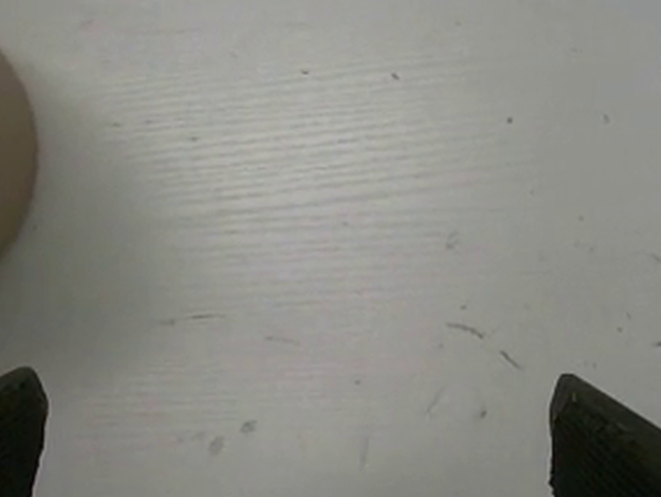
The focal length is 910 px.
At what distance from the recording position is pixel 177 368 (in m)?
0.391

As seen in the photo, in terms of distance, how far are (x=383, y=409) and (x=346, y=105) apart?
13.6cm

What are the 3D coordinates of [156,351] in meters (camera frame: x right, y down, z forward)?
(-0.075, 0.045, 0.392)

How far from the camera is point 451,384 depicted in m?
0.385

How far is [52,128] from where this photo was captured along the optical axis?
1.366 ft

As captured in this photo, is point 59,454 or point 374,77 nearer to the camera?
point 59,454

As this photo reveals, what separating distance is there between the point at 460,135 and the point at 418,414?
0.124 meters

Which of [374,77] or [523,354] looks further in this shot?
[374,77]

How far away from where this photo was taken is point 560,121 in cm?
40.7

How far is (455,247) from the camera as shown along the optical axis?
1.303 feet

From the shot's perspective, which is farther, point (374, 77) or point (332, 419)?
point (374, 77)

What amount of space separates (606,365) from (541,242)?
59 millimetres

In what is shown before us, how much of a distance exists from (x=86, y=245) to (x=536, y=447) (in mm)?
214

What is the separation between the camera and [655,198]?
0.399m

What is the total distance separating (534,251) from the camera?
396 millimetres

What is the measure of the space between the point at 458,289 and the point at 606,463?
0.280 m

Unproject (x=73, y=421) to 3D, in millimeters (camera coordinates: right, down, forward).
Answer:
(-111, 75, 387)

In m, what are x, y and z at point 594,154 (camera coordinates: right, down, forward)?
(0.117, -0.041, 0.404)

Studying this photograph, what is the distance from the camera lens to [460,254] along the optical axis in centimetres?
39.7

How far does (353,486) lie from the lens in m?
0.378
